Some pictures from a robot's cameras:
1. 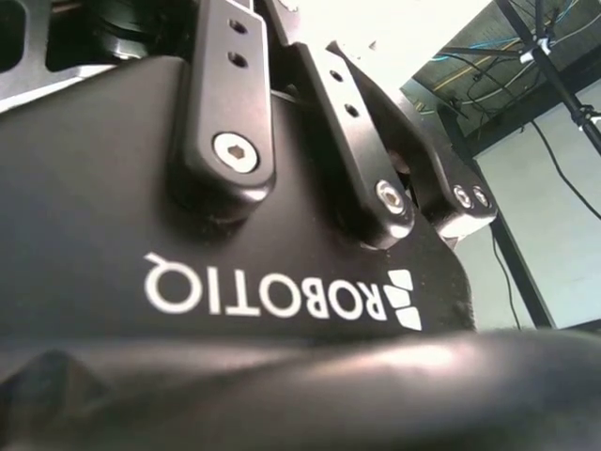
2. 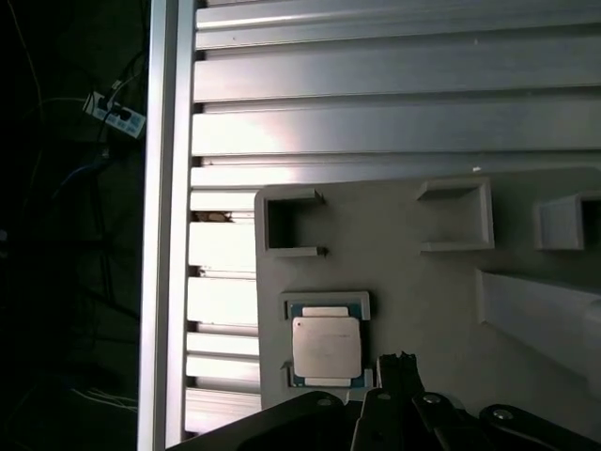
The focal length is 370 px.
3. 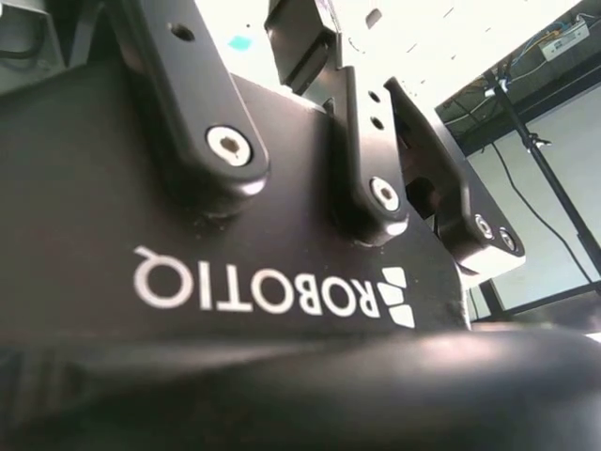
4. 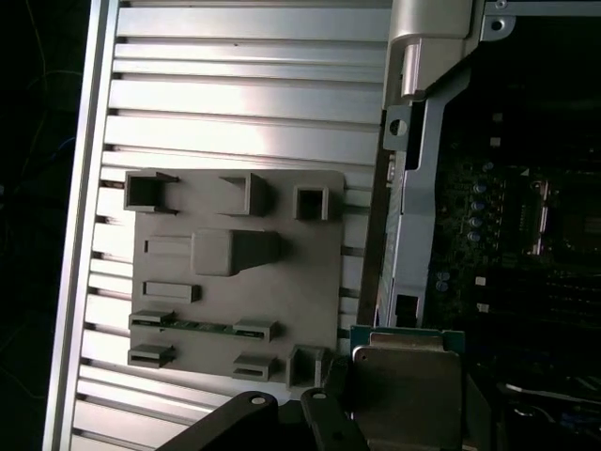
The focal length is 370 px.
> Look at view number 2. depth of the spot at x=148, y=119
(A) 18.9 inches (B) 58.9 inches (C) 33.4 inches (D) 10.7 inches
D
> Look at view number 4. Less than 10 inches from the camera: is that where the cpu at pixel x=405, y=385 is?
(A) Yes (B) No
A
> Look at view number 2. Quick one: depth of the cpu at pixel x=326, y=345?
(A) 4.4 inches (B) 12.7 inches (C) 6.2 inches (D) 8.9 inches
D
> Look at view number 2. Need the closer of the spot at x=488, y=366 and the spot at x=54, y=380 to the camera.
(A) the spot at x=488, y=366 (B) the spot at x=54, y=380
A
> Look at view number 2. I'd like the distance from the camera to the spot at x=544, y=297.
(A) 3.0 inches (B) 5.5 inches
B
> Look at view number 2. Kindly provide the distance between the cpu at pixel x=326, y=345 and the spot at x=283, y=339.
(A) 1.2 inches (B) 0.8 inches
A
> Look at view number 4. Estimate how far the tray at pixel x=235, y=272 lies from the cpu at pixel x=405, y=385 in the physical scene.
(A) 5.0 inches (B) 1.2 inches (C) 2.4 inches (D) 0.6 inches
A
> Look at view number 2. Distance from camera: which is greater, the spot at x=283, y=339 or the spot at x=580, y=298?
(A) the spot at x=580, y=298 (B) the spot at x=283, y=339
B
